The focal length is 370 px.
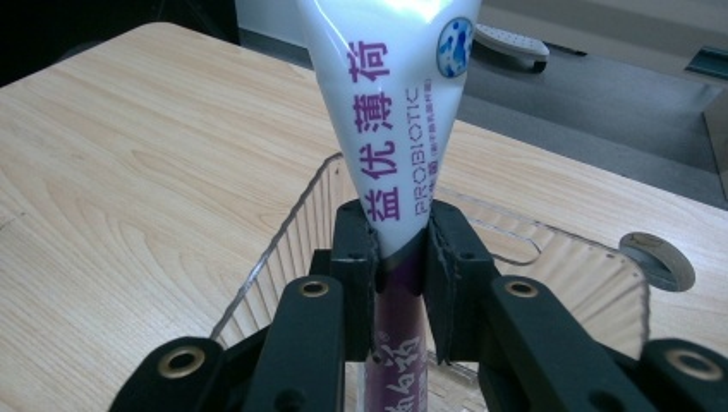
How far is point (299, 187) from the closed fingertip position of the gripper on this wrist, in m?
0.180

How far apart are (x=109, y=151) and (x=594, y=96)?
1.706 m

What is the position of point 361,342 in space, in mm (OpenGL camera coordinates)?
(0, -29, -79)

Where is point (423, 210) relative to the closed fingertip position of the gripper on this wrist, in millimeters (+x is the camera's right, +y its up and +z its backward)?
(5, 5, 27)

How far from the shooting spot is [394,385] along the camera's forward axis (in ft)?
0.318

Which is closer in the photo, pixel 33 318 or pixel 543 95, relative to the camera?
pixel 33 318

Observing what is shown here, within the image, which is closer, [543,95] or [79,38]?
[79,38]

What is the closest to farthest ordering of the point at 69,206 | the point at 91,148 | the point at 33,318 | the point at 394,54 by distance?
the point at 394,54
the point at 33,318
the point at 69,206
the point at 91,148

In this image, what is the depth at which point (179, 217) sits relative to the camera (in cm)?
25.6

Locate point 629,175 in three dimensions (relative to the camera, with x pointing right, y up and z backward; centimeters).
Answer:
(86.2, 9.6, -120.0)

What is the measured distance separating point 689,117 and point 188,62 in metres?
1.827

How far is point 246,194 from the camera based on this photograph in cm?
27.4

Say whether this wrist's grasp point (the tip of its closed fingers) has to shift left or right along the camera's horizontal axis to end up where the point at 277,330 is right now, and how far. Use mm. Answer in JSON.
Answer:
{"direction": "left", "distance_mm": 22}

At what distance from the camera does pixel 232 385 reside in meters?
0.061

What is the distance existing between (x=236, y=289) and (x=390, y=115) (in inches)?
7.16

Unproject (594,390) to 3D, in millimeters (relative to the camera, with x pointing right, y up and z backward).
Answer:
(30, -24, -48)

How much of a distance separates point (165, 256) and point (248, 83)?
0.662 ft

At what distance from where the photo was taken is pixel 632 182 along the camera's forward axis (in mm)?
317

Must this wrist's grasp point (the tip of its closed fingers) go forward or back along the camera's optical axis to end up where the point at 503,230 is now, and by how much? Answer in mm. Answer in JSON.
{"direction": "forward", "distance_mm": 20}

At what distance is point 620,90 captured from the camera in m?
1.558

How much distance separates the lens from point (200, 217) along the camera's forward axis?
0.845ft

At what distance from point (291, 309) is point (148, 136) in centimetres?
30.3

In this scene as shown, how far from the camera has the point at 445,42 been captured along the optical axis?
75 mm

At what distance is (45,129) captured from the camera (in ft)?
0.990

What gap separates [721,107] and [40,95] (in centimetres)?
200.7

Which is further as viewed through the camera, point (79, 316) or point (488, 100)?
point (488, 100)

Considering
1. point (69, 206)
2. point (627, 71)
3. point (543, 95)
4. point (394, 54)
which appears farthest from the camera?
point (627, 71)
